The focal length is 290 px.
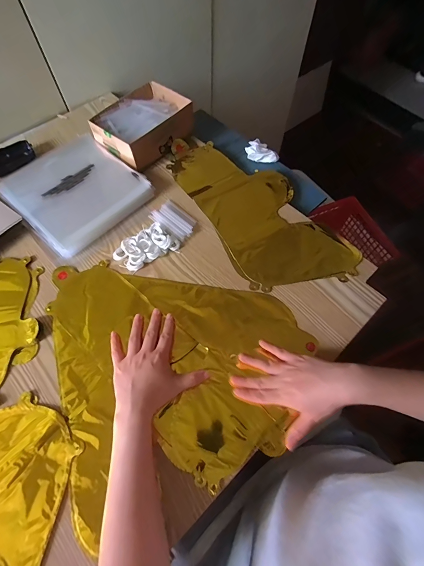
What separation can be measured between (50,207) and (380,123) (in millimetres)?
1966

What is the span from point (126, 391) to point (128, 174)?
423 millimetres

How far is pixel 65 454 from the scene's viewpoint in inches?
15.22

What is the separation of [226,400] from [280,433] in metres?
0.084

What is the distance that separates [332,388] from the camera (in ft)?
1.210

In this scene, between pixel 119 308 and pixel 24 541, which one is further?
pixel 119 308

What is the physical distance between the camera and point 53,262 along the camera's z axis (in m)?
0.522

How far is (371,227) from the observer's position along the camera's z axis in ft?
3.089

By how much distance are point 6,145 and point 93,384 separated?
0.588 metres

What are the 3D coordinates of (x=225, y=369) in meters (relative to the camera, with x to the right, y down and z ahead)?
(0.020, 0.130, 0.441)

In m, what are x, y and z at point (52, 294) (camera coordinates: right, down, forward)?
(-0.269, 0.020, 0.495)

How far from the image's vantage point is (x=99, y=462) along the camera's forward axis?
38.7 cm

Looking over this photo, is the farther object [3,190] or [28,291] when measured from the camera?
[3,190]

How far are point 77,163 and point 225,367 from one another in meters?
0.504

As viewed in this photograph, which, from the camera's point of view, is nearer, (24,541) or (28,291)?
(24,541)

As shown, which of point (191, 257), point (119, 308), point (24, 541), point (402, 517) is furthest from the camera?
point (191, 257)

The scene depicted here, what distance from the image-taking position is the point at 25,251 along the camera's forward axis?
534 mm

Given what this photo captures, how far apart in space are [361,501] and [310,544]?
0.057 m

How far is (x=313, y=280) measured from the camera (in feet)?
1.688

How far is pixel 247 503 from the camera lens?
0.480 m

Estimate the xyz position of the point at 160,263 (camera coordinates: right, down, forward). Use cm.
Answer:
(-9.2, -3.5, 52.4)

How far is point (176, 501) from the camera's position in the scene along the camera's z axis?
367 millimetres

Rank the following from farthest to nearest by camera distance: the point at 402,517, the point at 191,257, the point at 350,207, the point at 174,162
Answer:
the point at 350,207
the point at 174,162
the point at 191,257
the point at 402,517
